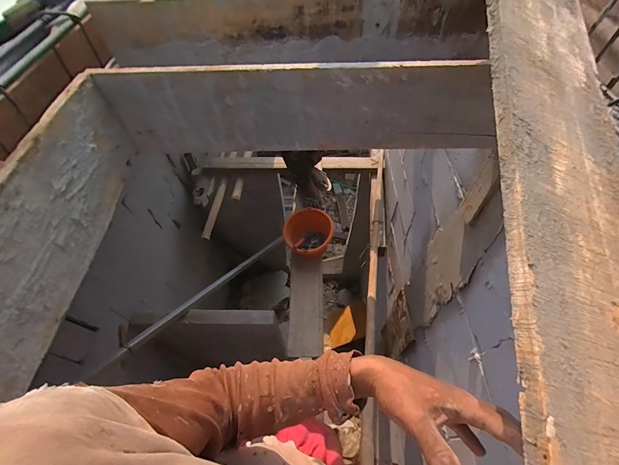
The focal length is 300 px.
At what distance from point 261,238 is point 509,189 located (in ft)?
6.924

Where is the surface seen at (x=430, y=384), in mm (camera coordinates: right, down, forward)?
(114, 144, 282)

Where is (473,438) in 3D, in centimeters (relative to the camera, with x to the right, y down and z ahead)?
(17.5, 22.0, 31.9)

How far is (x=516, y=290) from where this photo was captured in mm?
226

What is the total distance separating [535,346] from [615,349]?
9.2 cm

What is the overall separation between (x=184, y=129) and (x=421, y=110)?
448 millimetres

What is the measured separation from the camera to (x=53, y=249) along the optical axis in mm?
414

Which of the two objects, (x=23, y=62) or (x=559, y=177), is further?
(x=23, y=62)

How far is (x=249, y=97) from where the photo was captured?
20.77 inches

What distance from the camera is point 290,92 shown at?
0.517 meters

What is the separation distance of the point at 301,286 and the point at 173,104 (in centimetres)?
105.5

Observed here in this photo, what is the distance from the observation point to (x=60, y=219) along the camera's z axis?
426 mm

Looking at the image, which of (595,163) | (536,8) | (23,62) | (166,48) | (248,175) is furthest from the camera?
(248,175)

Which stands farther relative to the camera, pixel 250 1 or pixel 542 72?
pixel 250 1

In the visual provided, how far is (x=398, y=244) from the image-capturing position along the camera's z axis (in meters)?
1.700

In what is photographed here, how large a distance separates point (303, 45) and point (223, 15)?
0.490 feet

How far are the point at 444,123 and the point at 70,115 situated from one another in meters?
0.626

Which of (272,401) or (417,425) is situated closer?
(417,425)

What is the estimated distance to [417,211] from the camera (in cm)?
139.0

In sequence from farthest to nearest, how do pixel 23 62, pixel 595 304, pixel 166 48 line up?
1. pixel 166 48
2. pixel 23 62
3. pixel 595 304

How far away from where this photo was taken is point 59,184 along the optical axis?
1.385 ft

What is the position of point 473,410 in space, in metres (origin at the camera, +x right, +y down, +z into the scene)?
(0.146, 0.158, 0.265)

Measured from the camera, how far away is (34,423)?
15.2 centimetres
